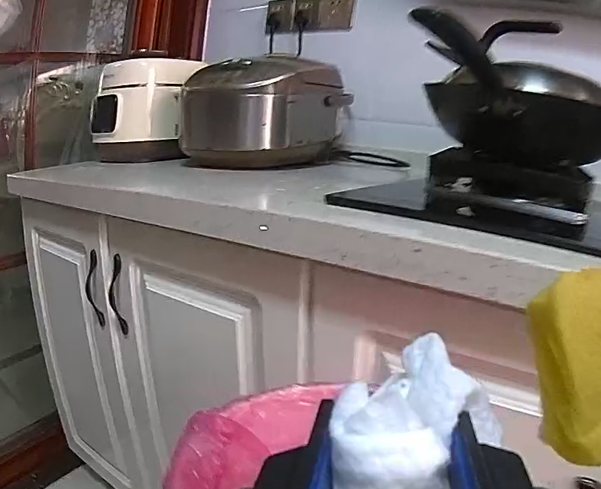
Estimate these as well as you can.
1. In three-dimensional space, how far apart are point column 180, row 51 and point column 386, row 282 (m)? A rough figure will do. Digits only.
1.13
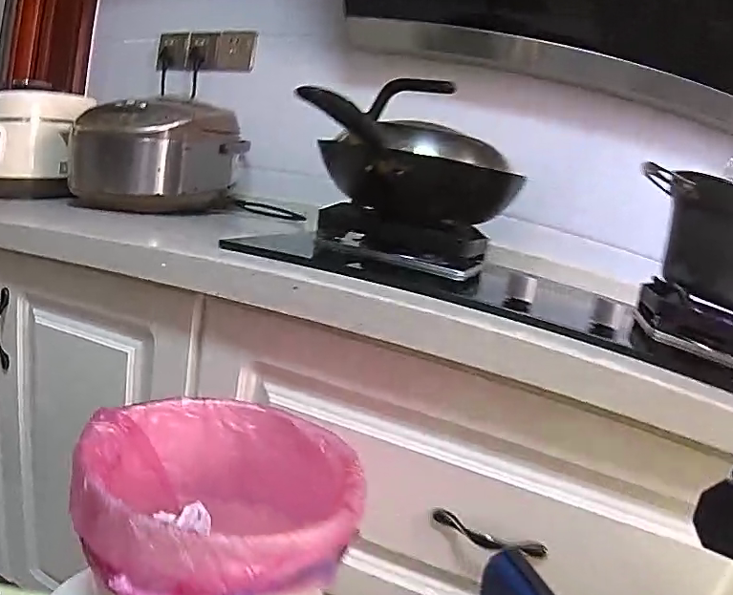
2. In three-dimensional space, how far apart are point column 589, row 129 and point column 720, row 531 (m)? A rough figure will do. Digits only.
1.03
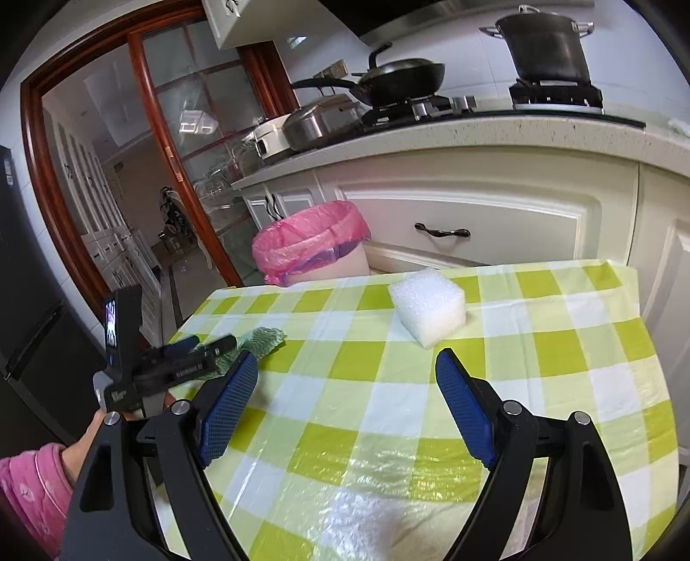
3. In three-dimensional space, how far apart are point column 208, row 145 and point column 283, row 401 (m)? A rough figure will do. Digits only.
1.54
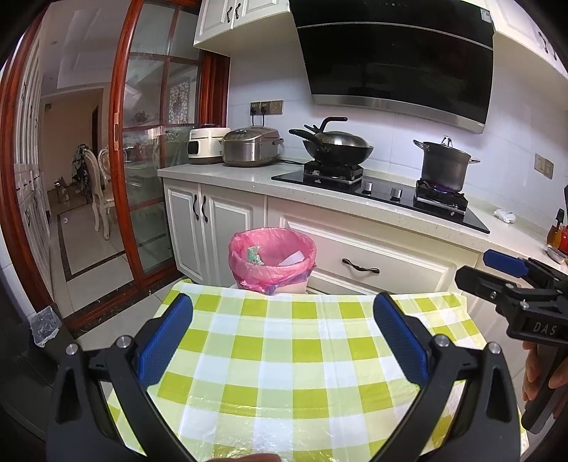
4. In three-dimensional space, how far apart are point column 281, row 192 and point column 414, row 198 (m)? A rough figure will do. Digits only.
0.49
